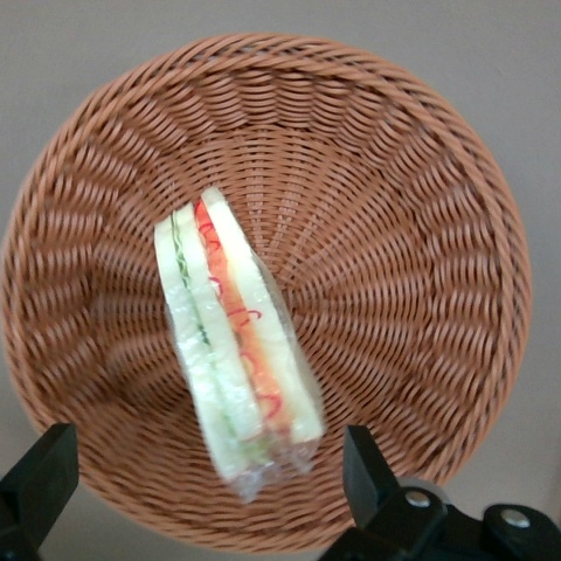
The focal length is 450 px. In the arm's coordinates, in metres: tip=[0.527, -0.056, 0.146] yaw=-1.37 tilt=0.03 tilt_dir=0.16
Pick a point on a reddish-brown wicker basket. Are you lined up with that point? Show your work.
Reddish-brown wicker basket: at (397, 234)
Going straight down, the gripper lands at: (218, 403)
Gap right in the picture ≈ 0.108 m
Gap up in the picture ≈ 0.067 m
Picture right, in the arm's axes = (cos(yaw), sin(yaw)) = (cos(-1.37), sin(-1.37)) = (0.199, -0.980)
Picture up, in the arm's axes = (-sin(yaw), cos(yaw)) = (0.980, 0.199)
Move = gap right × picture right + gap up × picture up = 0.108 × (0.199, -0.980) + 0.067 × (0.980, 0.199) = (0.087, -0.093) m
New position = tip + move = (0.527, -0.056) + (0.087, -0.093) = (0.614, -0.149) m
Length of the move = √(0.087² + (-0.093)²) = 0.127 m
Lined up (within 0.02 m)? 0.127 ≥ 0.02, so no
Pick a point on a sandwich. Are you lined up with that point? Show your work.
Sandwich: at (231, 352)
Going straight down, the gripper lands at: (218, 403)
Gap right in the picture ≈ 0.006 m
Gap up in the picture ≈ 0.020 m
Picture right, in the arm's axes = (cos(yaw), sin(yaw)) = (cos(-1.37), sin(-1.37)) = (0.199, -0.980)
Picture up, in the arm's axes = (-sin(yaw), cos(yaw)) = (0.980, 0.199)
Move = gap right × picture right + gap up × picture up = 0.006 × (0.199, -0.980) + 0.020 × (0.980, 0.199) = (0.021, -0.002) m
New position = tip + move = (0.527, -0.056) + (0.021, -0.002) = (0.548, -0.058) m
Length of the move = √(0.021² + (-0.002)²) = 0.021 m
Lined up (within 0.02 m)? 0.021 ≥ 0.02, so no
